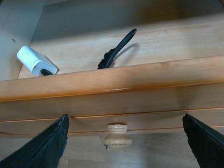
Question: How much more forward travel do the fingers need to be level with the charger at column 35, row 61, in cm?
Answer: About 11.2cm.

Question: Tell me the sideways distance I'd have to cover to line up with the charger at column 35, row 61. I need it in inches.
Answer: Estimate: 4.6in to the left.

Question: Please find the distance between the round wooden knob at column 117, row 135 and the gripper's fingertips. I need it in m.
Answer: Roughly 0.023m.

